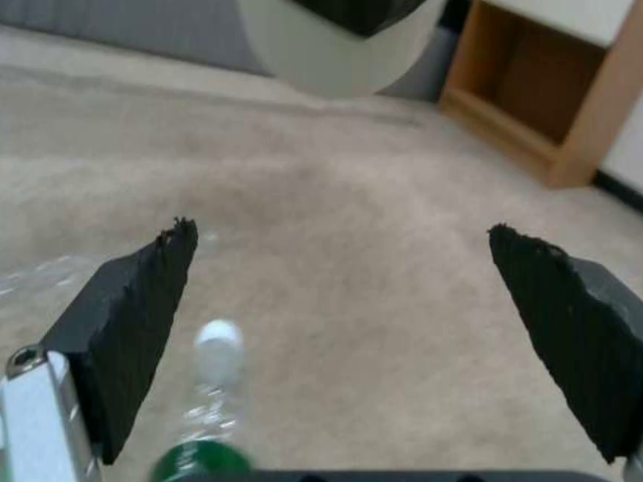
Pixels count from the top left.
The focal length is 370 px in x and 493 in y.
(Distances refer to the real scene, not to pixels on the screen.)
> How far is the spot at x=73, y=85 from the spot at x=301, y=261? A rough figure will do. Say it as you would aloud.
Forty-one centimetres.
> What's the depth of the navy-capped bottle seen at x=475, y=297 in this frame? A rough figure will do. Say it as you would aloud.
No navy-capped bottle in this image.
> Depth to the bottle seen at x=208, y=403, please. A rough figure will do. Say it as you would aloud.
Twenty-six centimetres.
